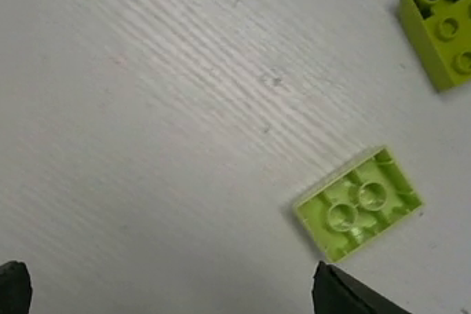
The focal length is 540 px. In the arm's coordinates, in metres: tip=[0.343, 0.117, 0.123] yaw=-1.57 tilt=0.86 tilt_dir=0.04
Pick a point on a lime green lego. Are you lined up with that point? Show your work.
Lime green lego: at (455, 22)
Spot straight below the gripper: (190, 244)
Error right in the image ≈ 0.111 m
Error up in the image ≈ 0.097 m
Image right, in the arm's axes = (cos(yaw), sin(yaw)) = (cos(-1.57), sin(-1.57)) = (0.001, -1.000)
Image up, in the arm's axes = (-sin(yaw), cos(yaw)) = (1.000, 0.001)
Move = error right × image right + error up × image up = 0.111 × (0.001, -1.000) + 0.097 × (1.000, 0.001) = (0.097, -0.111) m
New position = tip + move = (0.343, 0.117) + (0.097, -0.111) = (0.440, 0.006) m
Length of the move = √(0.097² + (-0.111)²) = 0.147 m
Lined up (within 0.02 m)? 0.147 ≥ 0.02, so no
